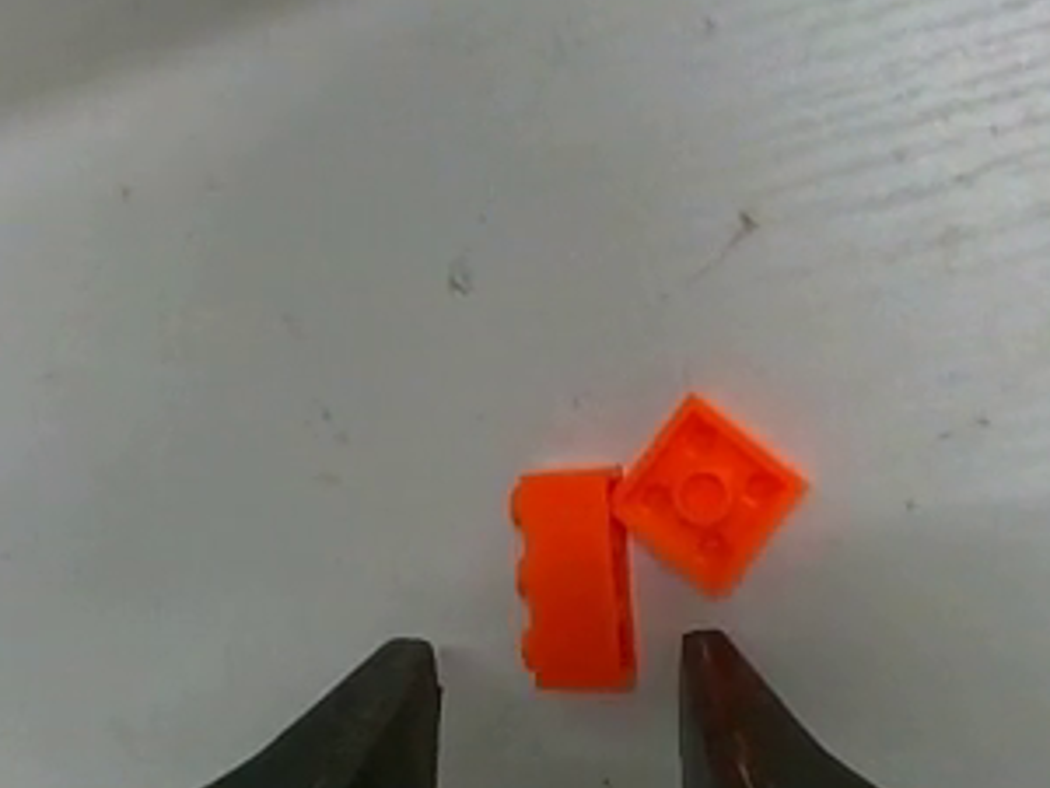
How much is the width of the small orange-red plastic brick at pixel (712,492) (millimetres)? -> Approximately 16 mm.
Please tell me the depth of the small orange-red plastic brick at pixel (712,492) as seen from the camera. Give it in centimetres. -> Approximately 14.8 cm.
